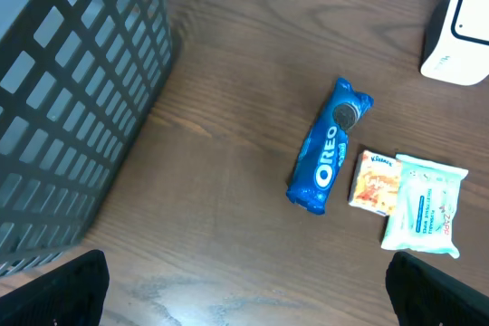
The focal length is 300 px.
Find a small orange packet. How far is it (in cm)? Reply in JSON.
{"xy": [377, 173], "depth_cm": 36.9}
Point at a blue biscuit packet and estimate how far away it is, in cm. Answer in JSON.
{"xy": [322, 153], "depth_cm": 38.1}
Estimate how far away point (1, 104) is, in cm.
17.2
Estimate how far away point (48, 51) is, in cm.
19.2
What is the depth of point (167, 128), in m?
0.420
